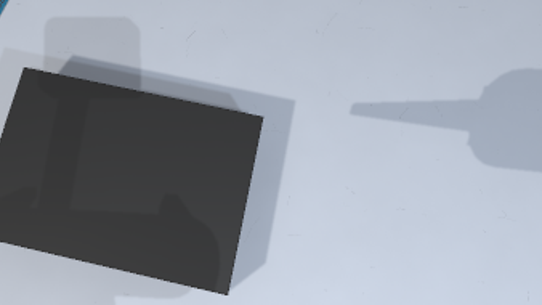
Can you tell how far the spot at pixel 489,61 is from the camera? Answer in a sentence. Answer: I'd say 0.423 m.
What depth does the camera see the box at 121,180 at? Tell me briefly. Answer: Roughly 0.323 m.
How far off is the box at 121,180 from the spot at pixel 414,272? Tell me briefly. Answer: About 0.203 m apart.
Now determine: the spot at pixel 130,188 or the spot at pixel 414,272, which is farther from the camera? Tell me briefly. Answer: the spot at pixel 414,272
